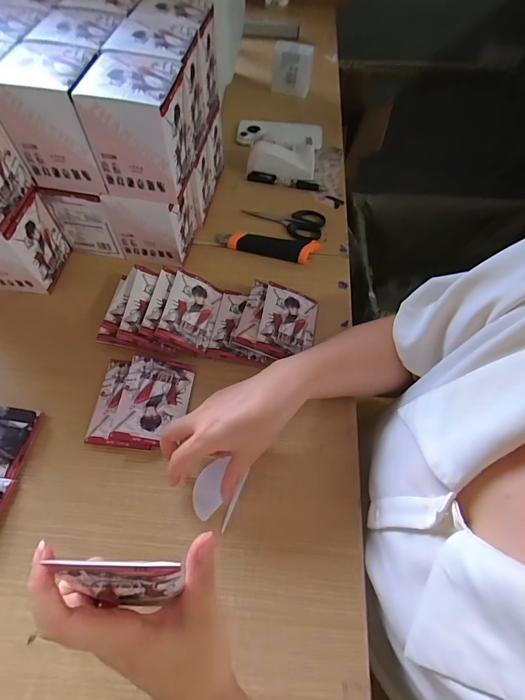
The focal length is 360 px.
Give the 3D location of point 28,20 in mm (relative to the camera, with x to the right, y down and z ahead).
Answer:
(-266, -375, 411)

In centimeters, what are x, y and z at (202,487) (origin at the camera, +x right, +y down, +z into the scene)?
(-6.2, 14.4, 37.9)

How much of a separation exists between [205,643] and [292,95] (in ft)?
3.034

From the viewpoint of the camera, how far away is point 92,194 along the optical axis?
1.431 feet

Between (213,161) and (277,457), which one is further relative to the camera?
(213,161)

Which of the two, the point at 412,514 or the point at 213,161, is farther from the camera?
the point at 213,161

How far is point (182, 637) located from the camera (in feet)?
0.713

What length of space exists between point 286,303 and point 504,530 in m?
0.325

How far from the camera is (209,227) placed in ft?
1.867

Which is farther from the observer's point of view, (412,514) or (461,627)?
(412,514)

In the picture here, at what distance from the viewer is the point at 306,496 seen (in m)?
0.385

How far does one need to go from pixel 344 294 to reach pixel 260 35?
0.848 metres

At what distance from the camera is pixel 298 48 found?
730mm

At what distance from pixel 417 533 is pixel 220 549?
0.184 meters

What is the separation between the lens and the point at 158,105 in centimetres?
33.6

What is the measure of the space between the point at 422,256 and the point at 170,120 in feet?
3.375

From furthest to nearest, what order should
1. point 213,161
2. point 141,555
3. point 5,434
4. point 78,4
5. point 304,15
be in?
point 304,15
point 213,161
point 78,4
point 5,434
point 141,555

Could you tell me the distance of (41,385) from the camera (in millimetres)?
437

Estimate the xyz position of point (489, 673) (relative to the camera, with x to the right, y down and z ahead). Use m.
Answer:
(0.131, 0.186, 0.209)

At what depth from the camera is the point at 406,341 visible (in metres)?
0.384

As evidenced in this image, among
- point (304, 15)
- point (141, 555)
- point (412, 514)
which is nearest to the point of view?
point (412, 514)

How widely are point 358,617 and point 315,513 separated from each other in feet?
0.307

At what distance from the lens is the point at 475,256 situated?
1.154 metres
